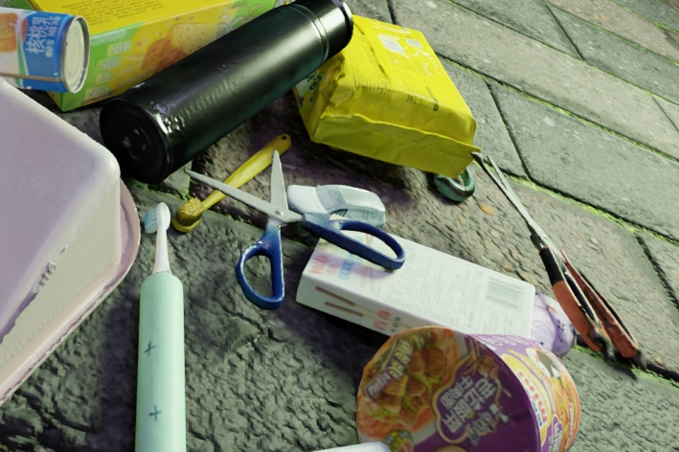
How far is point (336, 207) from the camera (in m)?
0.672
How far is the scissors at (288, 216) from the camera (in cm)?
61.6
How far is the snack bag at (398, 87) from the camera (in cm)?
84.6
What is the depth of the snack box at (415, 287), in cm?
61.7
